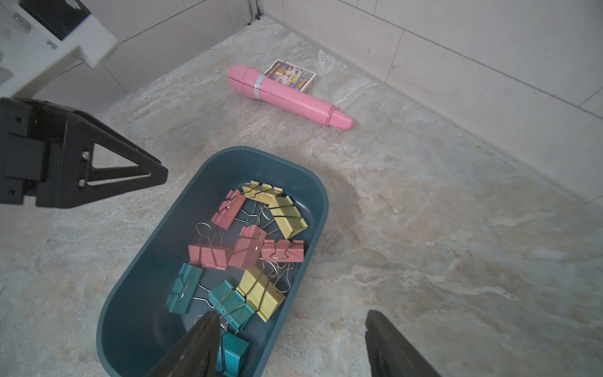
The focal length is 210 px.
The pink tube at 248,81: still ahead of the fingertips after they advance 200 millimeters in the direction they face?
Yes
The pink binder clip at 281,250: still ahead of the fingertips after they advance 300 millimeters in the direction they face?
No
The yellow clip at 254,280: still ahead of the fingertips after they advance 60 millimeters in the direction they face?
Yes
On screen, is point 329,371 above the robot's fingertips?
No.
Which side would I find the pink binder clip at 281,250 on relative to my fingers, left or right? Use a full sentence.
Measured against the claw, the pink binder clip at 281,250 lies left.
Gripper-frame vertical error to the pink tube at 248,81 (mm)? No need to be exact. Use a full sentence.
In the tool frame, the vertical correction needed to align with the pink tube at 248,81 is 94 millimeters up.
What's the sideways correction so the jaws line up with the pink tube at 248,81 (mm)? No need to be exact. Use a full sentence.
The lateral offset of the pink tube at 248,81 from the gripper fingertips is 80 millimeters to the left.
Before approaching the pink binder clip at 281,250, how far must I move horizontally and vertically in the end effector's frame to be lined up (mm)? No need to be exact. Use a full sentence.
In the gripper's own frame, pointing the fingers straight at the pink binder clip at 281,250 calls for a shift of 15 millimeters to the left and 76 millimeters down.
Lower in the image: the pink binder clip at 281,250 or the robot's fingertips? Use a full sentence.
The robot's fingertips are lower in the image.
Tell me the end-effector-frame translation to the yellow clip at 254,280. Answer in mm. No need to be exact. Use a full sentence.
In the end effector's own frame, reaching the yellow clip at 254,280 takes a move of 44 millimeters to the left, 94 millimeters down and 112 millimeters forward.
